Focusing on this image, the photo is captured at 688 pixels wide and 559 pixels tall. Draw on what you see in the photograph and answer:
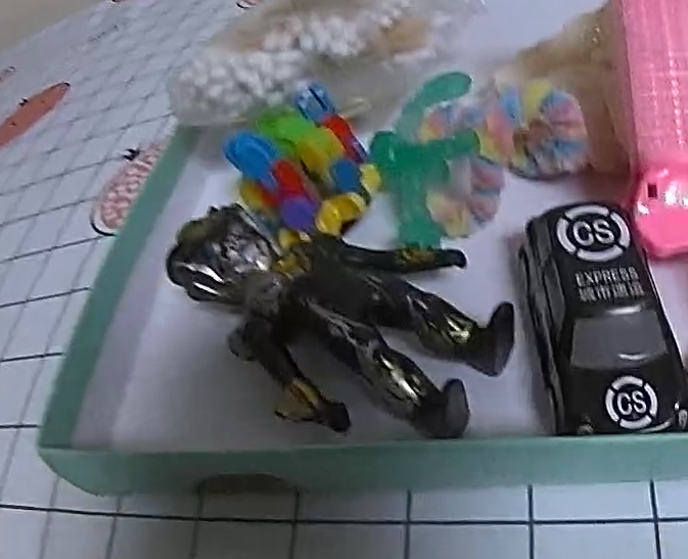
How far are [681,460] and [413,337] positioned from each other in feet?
0.258

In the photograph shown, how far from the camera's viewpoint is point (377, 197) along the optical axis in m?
0.211

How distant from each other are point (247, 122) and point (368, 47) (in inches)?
1.73

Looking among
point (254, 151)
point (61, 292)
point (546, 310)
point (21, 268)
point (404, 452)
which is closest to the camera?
point (404, 452)

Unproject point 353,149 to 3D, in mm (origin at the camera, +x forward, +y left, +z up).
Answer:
(192, -1, 40)

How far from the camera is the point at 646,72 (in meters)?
0.146

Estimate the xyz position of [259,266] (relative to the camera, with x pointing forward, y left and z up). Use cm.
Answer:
(17.0, 2.3, 0.4)

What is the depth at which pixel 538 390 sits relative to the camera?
150 millimetres

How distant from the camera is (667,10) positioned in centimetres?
14.2

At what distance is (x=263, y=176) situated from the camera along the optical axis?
17.9 cm

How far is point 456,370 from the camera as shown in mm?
161

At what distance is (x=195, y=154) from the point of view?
0.245 meters

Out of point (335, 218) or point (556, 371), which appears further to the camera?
point (335, 218)

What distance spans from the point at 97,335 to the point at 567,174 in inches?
6.19

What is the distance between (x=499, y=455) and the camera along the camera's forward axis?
0.118m

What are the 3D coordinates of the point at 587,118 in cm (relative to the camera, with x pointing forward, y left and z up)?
(18.6, -7.3, 5.4)

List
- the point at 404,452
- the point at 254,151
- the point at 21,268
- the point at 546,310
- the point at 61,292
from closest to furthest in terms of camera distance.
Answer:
1. the point at 404,452
2. the point at 546,310
3. the point at 254,151
4. the point at 61,292
5. the point at 21,268

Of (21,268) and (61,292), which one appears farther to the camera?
(21,268)

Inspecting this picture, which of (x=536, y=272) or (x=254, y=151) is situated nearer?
(x=536, y=272)

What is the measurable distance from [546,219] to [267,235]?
0.076 metres

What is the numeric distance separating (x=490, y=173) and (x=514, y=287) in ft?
0.110

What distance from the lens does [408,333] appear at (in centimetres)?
17.0

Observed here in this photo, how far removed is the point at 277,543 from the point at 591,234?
10.8 centimetres
